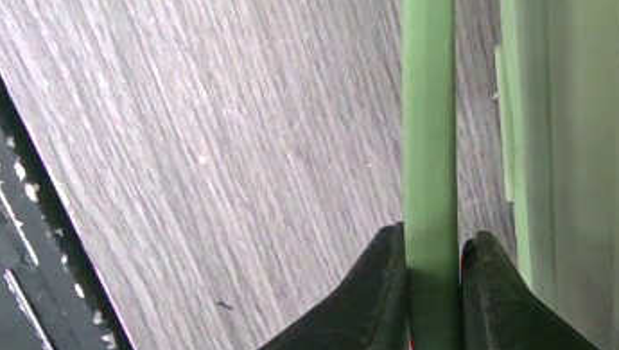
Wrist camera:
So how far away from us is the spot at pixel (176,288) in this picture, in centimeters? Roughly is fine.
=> Approximately 24 centimeters
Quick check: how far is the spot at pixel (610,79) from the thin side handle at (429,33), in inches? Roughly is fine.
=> Approximately 1 inch
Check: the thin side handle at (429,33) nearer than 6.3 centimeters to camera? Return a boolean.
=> False
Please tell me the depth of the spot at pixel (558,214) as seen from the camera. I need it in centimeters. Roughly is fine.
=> Approximately 14 centimeters
